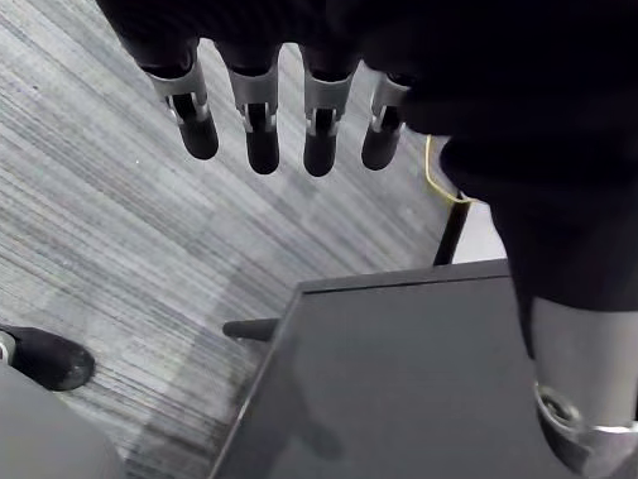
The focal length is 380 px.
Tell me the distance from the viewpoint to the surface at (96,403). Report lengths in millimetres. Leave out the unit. 565
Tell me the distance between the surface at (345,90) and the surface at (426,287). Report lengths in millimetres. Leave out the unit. 215
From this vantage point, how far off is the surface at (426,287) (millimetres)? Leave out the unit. 302
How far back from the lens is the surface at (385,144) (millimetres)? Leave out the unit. 145
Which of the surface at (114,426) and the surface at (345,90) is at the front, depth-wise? surface at (345,90)
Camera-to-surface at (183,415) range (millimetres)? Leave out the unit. 626
